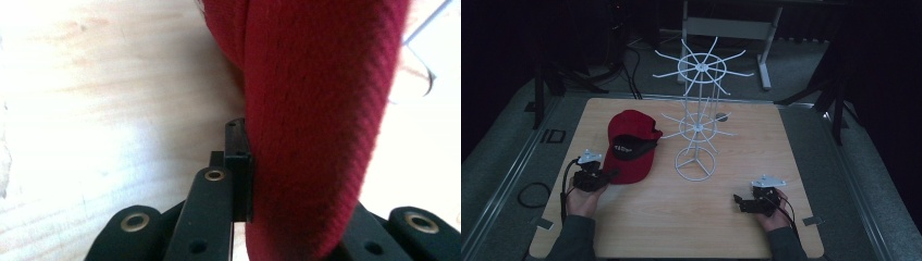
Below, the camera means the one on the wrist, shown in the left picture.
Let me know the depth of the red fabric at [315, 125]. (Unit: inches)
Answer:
2 in
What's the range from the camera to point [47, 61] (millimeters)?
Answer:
185 mm
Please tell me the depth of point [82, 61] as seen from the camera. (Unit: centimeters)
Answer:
19 cm
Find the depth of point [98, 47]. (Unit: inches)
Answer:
8 in
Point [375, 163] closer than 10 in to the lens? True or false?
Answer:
true
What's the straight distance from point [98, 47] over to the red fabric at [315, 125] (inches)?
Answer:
8 in
